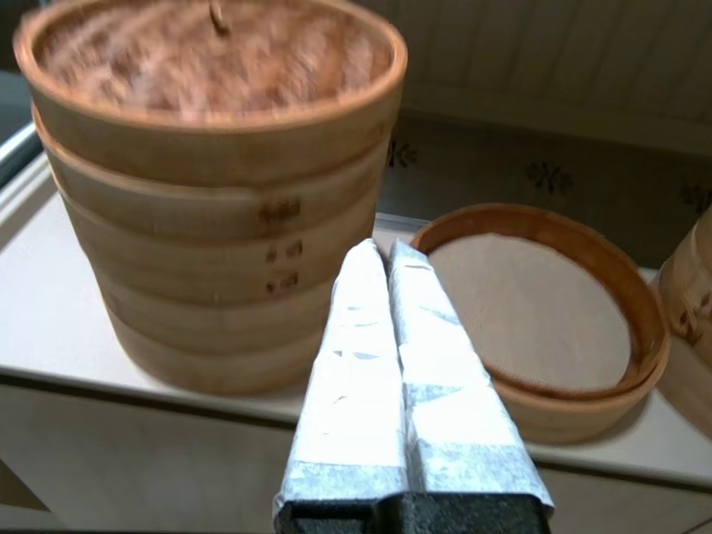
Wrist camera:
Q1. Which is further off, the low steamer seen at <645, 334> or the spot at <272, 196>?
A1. low steamer seen at <645, 334>

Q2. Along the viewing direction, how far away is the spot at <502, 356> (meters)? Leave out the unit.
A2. 0.483

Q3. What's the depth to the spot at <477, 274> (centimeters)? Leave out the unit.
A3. 55.2

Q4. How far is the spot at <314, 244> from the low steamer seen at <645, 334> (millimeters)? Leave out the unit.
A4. 375

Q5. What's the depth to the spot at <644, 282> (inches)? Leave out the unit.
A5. 19.9

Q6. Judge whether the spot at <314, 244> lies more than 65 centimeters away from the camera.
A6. no

